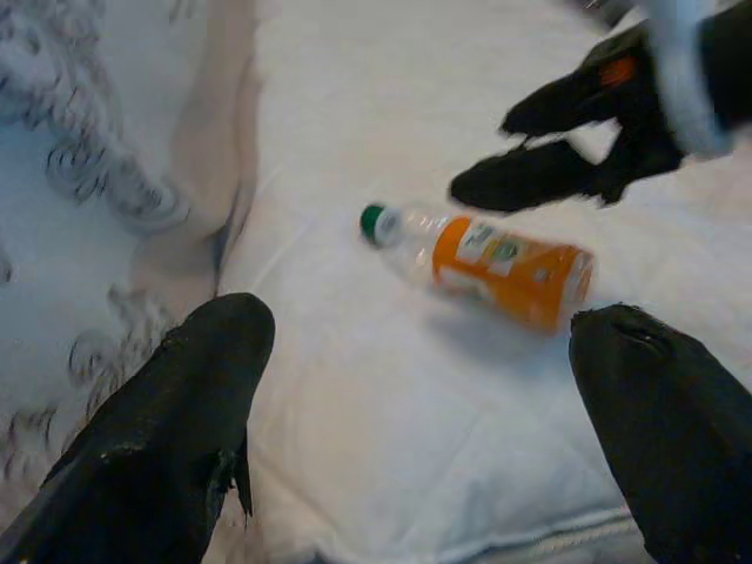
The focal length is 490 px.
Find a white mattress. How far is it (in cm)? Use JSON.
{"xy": [421, 431], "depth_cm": 30.4}
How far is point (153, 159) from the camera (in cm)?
34.9
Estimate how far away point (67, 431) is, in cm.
19.1
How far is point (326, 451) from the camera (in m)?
0.30
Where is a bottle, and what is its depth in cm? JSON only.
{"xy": [536, 281], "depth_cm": 30.2}
